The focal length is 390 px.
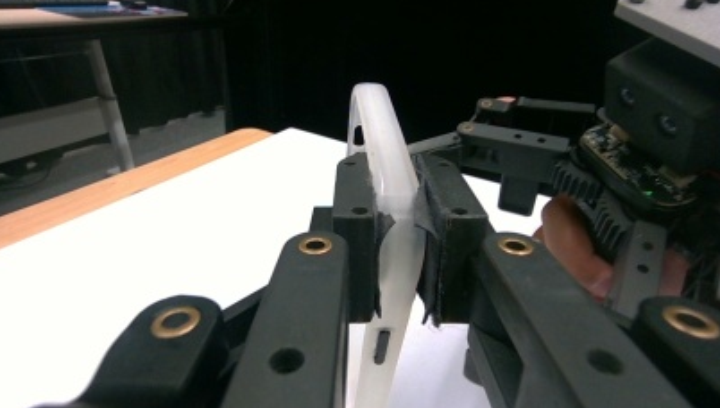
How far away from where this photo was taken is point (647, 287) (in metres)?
0.121

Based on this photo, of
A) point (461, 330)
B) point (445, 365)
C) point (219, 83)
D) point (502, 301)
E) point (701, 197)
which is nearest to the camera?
point (502, 301)

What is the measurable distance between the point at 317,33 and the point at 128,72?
132.3cm

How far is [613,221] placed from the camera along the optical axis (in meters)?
0.146

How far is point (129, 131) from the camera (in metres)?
2.141

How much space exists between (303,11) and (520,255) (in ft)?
4.431

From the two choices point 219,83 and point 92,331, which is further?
point 219,83

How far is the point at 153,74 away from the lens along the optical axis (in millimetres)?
2122

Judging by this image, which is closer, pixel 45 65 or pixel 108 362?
pixel 108 362

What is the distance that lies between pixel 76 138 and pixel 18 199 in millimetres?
338

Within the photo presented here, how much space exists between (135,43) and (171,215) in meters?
2.037

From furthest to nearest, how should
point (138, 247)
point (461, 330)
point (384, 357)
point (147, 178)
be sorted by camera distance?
1. point (147, 178)
2. point (138, 247)
3. point (461, 330)
4. point (384, 357)

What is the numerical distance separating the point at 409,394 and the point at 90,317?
233 millimetres

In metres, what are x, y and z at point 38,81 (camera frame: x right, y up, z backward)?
(-1.260, 0.482, -1.535)

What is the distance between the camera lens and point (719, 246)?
0.128 m

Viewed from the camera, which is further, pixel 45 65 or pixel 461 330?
pixel 45 65

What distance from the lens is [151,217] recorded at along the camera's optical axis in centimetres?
39.9

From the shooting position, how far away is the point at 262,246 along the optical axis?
14.50 inches

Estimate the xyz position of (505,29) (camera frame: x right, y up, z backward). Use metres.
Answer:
(0.331, 0.396, -0.869)

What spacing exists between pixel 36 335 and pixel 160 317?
0.291m

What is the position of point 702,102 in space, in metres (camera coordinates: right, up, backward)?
(0.107, 0.032, -0.118)

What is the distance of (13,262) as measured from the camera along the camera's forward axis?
13.03 inches

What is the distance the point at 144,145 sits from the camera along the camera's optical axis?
2080 millimetres
